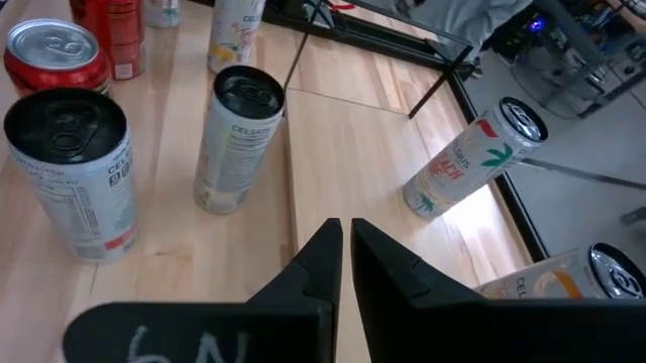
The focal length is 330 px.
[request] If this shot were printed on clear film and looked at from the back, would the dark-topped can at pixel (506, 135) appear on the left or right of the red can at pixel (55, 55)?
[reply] left
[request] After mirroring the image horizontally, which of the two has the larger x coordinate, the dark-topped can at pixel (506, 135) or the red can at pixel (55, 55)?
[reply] the red can
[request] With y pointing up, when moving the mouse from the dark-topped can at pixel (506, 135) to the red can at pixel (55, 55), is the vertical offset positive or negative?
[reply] positive
